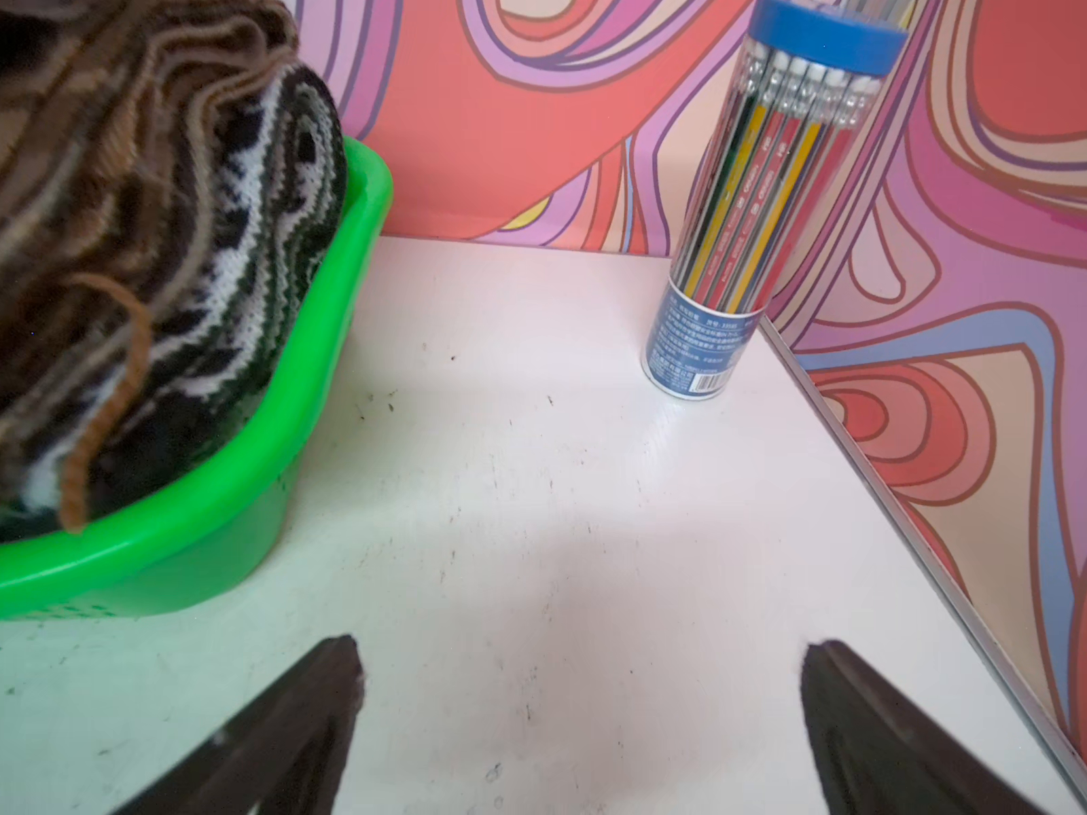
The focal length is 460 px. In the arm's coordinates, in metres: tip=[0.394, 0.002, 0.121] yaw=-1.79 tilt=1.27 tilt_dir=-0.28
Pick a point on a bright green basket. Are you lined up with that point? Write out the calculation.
Bright green basket: pixel (171, 550)
Where the gripper would land if it went straight down: (532, 773)
Offset right in the picture ≈ -0.104 m
Offset up in the picture ≈ 0.024 m
Picture right, in the arm's axes = (cos(yaw), sin(yaw)) = (cos(-1.79), sin(-1.79)) = (-0.217, -0.976)
Picture up, in the arm's axes = (-sin(yaw), cos(yaw)) = (0.976, -0.217)
Move = offset right × picture right + offset up × picture up = -0.104 × (-0.217, -0.976) + 0.024 × (0.976, -0.217) = (0.046, 0.096) m
New position = tip + move = (0.394, 0.002) + (0.046, 0.096) = (0.440, 0.098) m
Distance to move = √(0.046² + 0.096²) = 0.106 m
Lined up (within 0.02 m)? 0.106 ≥ 0.02, so no
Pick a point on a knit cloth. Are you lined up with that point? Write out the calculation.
Knit cloth: pixel (153, 176)
Where the gripper would land if it went straight down: (532, 773)
Offset right in the picture ≈ -0.143 m
Offset up in the picture ≈ 0.109 m
Picture right, in the arm's axes = (cos(yaw), sin(yaw)) = (cos(-1.79), sin(-1.79)) = (-0.217, -0.976)
Picture up, in the arm's axes = (-sin(yaw), cos(yaw)) = (0.976, -0.217)
Move = offset right × picture right + offset up × picture up = -0.143 × (-0.217, -0.976) + 0.109 × (0.976, -0.217) = (0.137, 0.116) m
New position = tip + move = (0.394, 0.002) + (0.137, 0.116) = (0.531, 0.118) m
Distance to move = √(0.137² + 0.116²) = 0.180 m
Lined up (within 0.02 m)? 0.180 ≥ 0.02, so no
